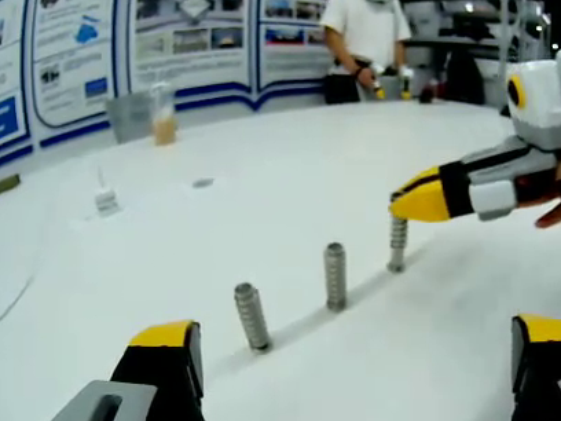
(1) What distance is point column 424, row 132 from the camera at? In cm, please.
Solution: about 73.6 cm
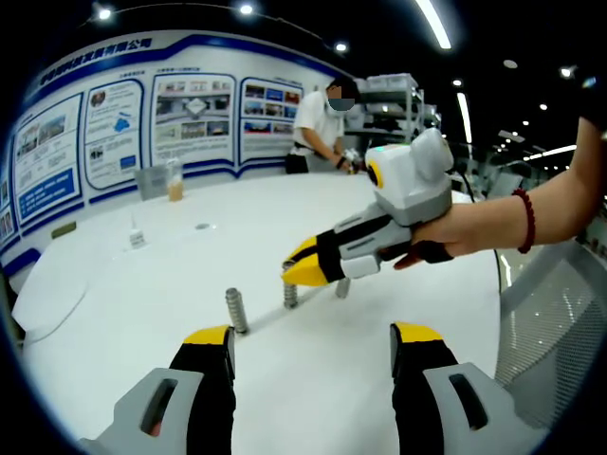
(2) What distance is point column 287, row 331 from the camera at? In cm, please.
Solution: about 19.4 cm
